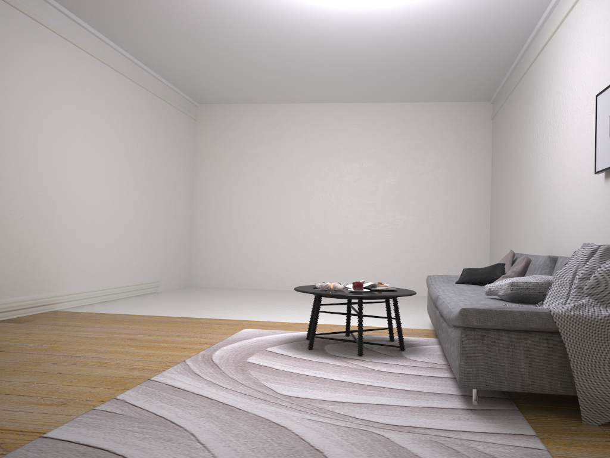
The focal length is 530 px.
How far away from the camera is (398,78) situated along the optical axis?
24.9ft

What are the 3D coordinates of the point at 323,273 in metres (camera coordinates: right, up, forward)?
(-0.05, -0.74, 8.94)

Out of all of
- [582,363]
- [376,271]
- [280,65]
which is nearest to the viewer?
[582,363]

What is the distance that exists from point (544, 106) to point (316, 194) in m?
4.34

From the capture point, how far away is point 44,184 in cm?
541

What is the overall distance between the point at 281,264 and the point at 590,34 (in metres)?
6.04

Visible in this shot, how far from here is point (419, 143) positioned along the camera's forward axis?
8789 mm

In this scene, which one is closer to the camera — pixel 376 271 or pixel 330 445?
pixel 330 445

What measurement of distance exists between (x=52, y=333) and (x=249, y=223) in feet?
16.5

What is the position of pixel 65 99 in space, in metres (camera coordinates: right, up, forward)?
(-2.82, 1.41, 5.71)

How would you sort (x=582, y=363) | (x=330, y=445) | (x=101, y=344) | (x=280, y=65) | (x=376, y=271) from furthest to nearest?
(x=376, y=271) > (x=280, y=65) > (x=101, y=344) > (x=582, y=363) > (x=330, y=445)

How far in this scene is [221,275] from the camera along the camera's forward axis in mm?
9184

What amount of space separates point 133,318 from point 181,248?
3.72m

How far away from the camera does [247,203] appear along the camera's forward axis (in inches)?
361

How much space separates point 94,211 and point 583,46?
5.41 meters

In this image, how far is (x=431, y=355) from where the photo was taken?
379cm

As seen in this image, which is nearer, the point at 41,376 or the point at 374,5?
the point at 41,376

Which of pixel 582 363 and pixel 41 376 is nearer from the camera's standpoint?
pixel 582 363

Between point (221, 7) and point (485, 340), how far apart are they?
4.47 meters

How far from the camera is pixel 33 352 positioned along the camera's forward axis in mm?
3563

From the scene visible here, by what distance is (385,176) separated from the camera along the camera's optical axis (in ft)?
29.0

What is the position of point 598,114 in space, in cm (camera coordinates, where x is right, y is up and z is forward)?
(195, 82, 378)

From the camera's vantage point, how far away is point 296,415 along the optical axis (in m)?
2.37
